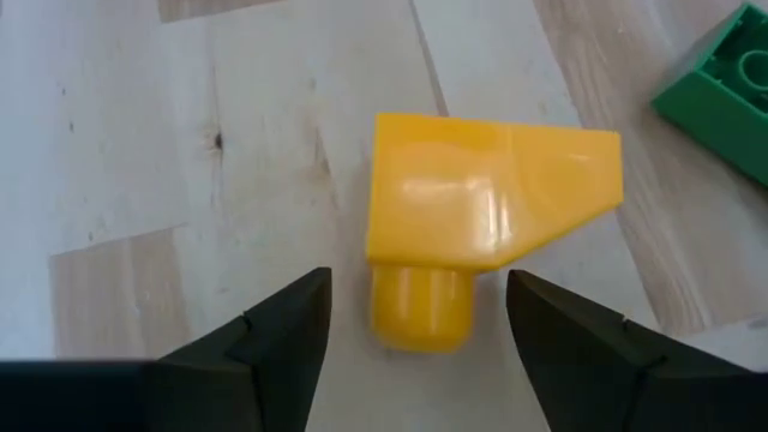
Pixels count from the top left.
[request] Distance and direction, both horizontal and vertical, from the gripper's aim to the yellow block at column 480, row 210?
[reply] That's 12 millimetres to the right and 25 millimetres up.
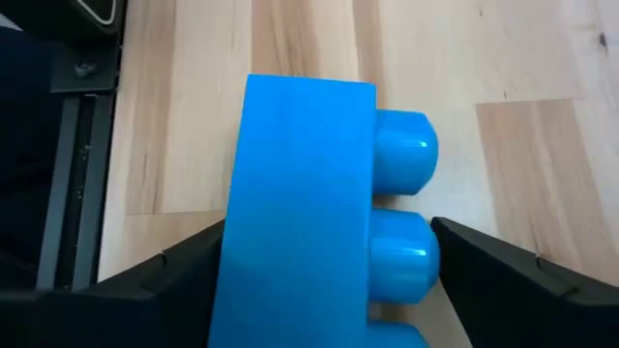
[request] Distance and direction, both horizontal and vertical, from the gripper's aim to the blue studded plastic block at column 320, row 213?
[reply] That's 8 millimetres to the left and 18 millimetres up.
